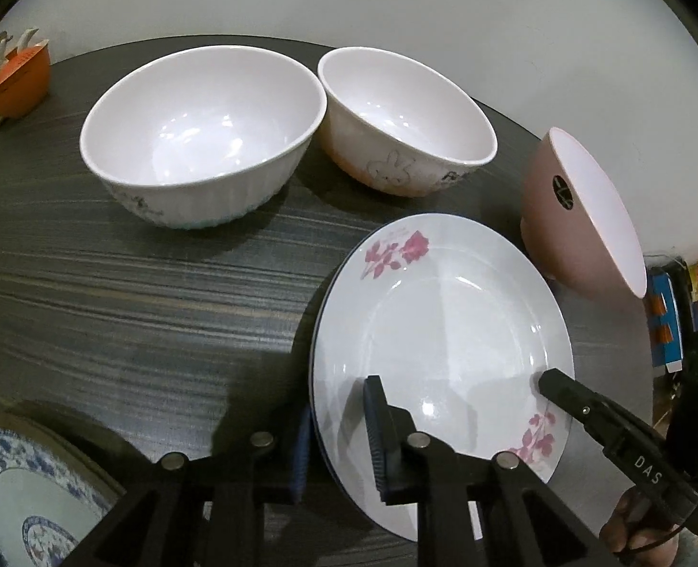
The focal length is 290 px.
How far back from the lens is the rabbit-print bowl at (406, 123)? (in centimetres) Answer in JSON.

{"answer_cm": 18.1}

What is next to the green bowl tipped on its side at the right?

That bowl is pink, not green; a white plate is next to it.

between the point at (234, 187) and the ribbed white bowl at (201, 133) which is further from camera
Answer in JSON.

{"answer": "ribbed white bowl at (201, 133)"}

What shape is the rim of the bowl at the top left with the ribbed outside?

Round

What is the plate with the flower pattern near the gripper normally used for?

Serving food

